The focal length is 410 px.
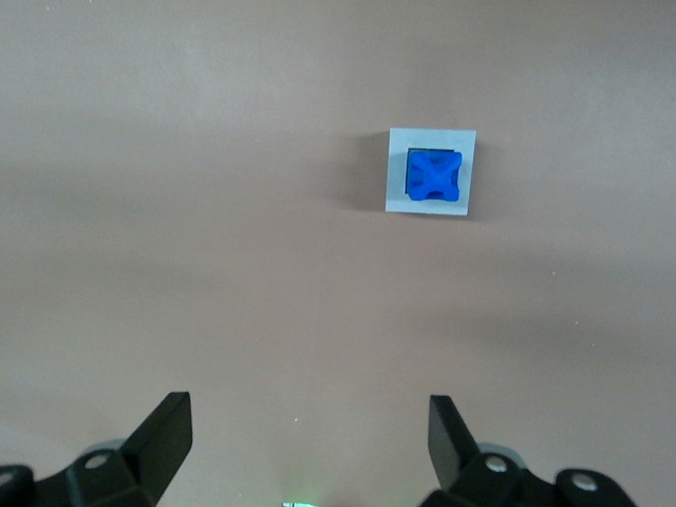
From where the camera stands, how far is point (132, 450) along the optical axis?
0.106 m

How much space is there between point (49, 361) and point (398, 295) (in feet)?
1.831

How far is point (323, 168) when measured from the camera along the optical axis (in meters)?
0.527

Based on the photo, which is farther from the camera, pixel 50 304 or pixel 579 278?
pixel 50 304

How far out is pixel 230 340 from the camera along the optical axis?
60.0 cm

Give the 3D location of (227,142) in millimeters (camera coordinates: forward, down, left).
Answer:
(529, -146, 150)

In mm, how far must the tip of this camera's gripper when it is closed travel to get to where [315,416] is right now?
506

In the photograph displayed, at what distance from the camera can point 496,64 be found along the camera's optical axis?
47.9 centimetres

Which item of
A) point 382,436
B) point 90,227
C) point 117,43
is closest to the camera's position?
point 117,43

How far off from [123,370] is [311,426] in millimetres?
305

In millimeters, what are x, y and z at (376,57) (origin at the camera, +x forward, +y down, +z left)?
(489, -237, -41)

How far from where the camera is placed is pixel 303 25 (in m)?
0.487

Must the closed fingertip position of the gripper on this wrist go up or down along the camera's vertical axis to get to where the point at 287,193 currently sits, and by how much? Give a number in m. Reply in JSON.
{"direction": "up", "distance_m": 0.133}

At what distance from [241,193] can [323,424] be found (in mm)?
366

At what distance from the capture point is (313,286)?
1.865ft

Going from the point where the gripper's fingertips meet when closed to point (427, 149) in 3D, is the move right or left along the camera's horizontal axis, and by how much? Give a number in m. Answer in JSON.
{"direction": "right", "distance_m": 0.098}

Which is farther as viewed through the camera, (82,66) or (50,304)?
(50,304)

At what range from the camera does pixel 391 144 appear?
0.437 m

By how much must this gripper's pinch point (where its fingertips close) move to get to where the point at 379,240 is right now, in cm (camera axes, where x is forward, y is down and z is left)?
(38.9, -7.2, -5.9)

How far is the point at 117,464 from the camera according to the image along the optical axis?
9.7 centimetres

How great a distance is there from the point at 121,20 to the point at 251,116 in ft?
0.649

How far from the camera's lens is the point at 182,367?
2.029 ft

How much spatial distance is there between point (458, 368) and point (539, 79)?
1.277 feet

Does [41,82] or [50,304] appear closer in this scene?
[41,82]

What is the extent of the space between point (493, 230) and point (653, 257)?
20.6 centimetres

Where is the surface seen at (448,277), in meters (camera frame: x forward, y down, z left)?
(0.548, 0.031, -0.142)

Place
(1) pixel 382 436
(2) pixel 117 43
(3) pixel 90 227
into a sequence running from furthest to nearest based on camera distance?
(1) pixel 382 436 → (3) pixel 90 227 → (2) pixel 117 43
